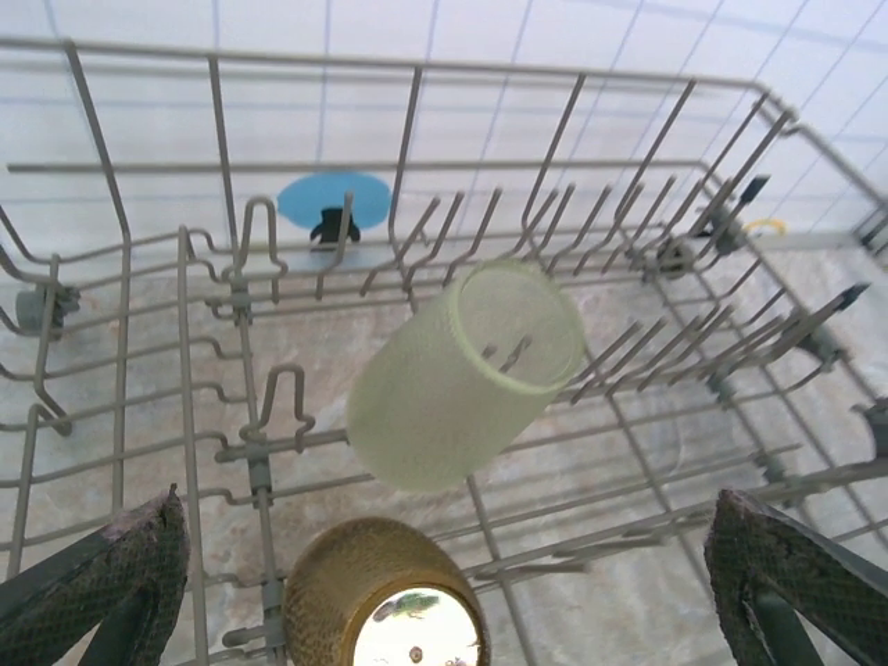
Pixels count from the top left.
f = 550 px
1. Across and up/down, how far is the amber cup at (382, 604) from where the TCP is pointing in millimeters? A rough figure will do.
Go 20 mm left and 79 mm down.
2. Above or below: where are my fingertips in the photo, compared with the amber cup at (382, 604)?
In the photo, the fingertips are above the amber cup at (382, 604).
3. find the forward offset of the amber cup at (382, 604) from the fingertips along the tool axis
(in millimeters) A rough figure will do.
41 mm along the approach axis.
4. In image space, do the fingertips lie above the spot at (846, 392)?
No.
